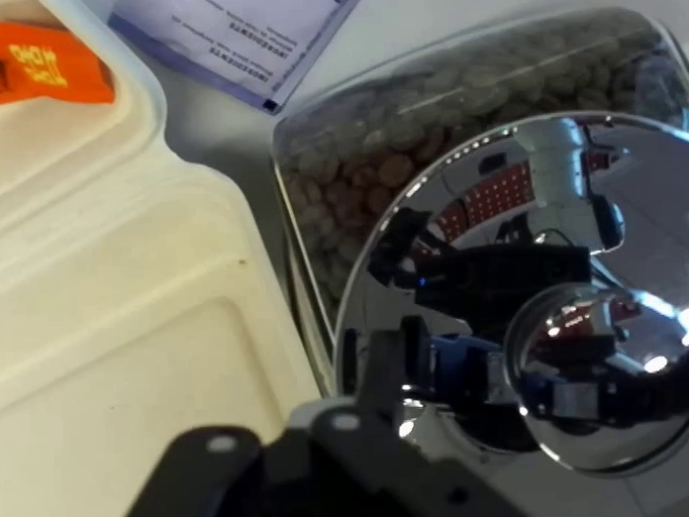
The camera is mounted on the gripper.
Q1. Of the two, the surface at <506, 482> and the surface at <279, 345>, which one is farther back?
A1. The farther one is the surface at <279, 345>.

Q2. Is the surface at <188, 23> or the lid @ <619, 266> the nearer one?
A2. That's the lid @ <619, 266>.

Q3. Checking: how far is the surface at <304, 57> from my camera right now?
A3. The surface at <304, 57> sits about 27.3 centimetres away.

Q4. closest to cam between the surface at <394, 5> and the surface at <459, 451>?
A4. The surface at <459, 451> is closest.

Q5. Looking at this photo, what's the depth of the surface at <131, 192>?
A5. 26.2 centimetres, roughly.

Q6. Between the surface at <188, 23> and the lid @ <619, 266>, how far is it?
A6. Approximately 16.6 centimetres.

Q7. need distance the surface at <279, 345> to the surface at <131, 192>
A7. 7.4 centimetres or so.

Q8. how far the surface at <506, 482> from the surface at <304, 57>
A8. That's roughly 17.2 centimetres.

